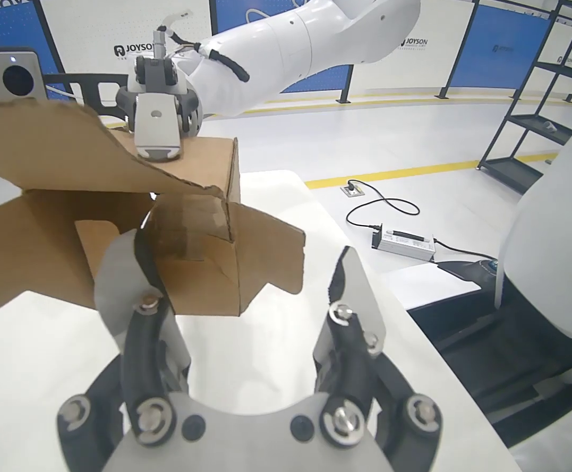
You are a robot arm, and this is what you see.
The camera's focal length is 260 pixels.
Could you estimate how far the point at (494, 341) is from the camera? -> That's 60.6 centimeters.
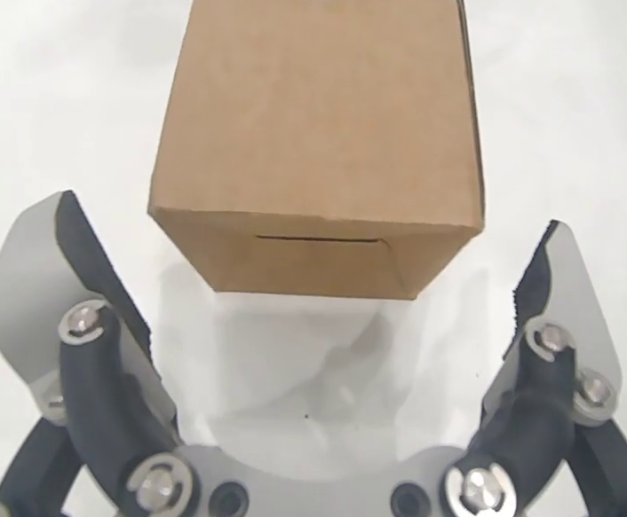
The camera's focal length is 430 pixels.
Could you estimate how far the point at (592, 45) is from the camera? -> That's 21.9 centimeters.
